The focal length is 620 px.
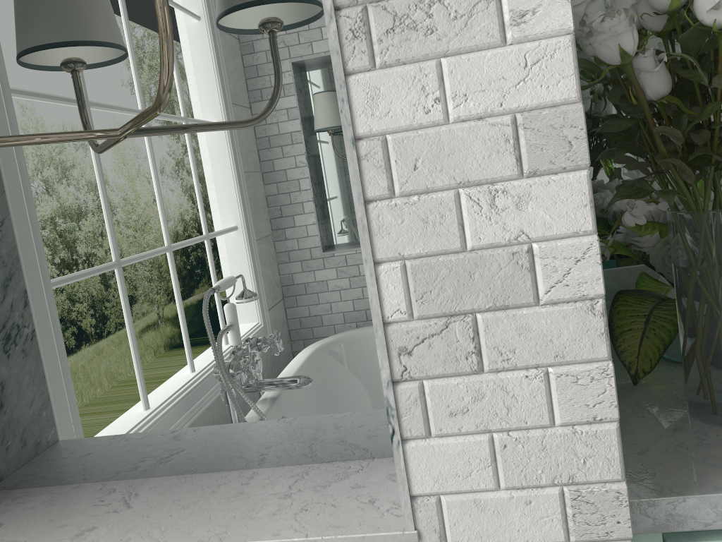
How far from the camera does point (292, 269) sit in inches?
34.4

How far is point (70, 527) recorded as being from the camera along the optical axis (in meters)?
0.83

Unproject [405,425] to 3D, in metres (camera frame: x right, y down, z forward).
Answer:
(0.05, 0.20, 0.69)

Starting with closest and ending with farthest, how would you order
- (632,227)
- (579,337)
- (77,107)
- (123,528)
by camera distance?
(579,337) < (123,528) < (77,107) < (632,227)

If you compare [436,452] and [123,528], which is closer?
[436,452]

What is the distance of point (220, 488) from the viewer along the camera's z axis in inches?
34.6

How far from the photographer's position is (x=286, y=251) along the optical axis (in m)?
0.87

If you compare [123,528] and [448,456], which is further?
[123,528]

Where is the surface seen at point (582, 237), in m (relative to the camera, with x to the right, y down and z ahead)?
(0.23, -0.01, 0.64)

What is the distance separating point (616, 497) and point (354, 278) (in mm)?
410

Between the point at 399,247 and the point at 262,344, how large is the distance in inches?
12.8

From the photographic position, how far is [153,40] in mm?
860

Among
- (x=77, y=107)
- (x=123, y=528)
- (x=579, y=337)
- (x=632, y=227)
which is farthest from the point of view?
(x=632, y=227)

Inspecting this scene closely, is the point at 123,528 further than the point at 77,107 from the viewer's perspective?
No

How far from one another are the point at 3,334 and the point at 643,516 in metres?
0.92

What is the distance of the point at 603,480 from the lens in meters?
0.67

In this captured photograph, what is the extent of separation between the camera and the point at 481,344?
668 mm

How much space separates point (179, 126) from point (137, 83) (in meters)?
0.08

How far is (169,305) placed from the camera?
907 mm

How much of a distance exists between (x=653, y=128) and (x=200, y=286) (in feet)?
2.12

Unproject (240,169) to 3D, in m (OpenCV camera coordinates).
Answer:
(-0.17, -0.10, 0.87)

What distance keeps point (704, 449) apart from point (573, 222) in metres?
0.42

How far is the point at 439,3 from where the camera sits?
63 centimetres
